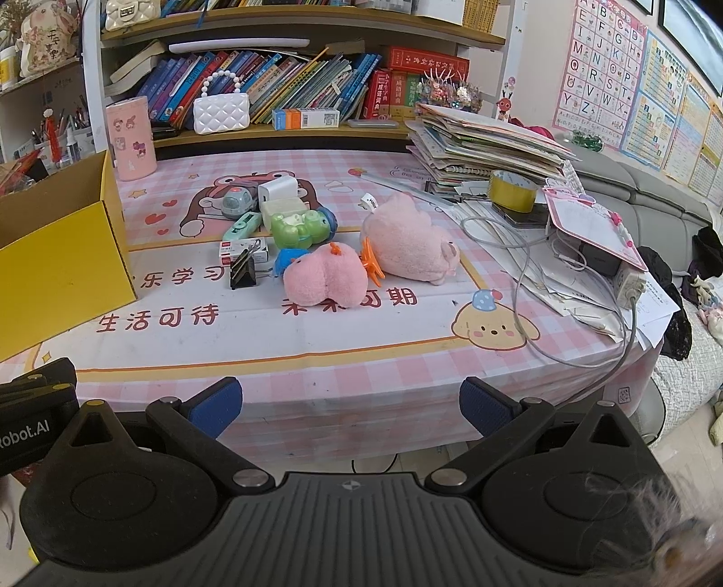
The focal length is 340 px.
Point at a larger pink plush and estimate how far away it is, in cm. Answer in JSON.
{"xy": [406, 246], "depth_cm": 33.0}
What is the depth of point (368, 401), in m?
0.262
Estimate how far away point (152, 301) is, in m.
0.310
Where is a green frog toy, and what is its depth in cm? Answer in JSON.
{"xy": [301, 230], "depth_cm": 36.9}
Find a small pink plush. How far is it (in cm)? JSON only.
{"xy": [326, 280], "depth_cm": 30.8}
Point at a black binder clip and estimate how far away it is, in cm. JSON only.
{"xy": [242, 269], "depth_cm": 33.6}
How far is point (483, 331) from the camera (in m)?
0.319
